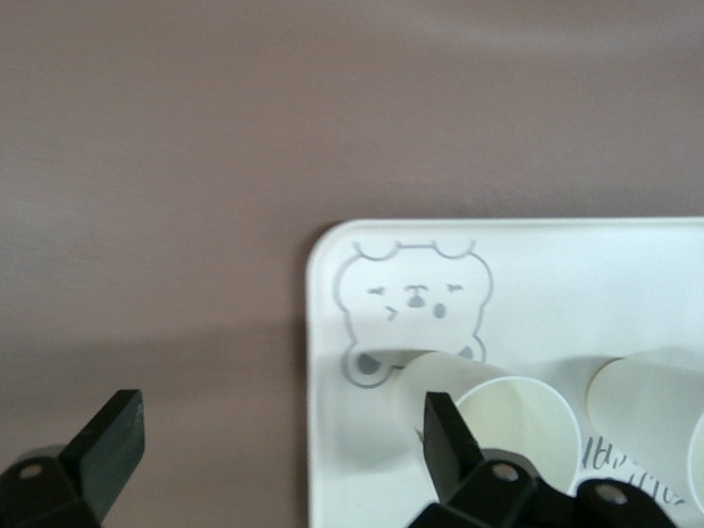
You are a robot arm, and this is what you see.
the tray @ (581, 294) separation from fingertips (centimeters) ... 24.5
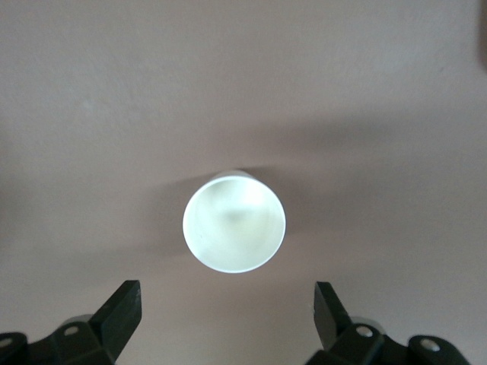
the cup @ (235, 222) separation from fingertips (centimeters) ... 14.5
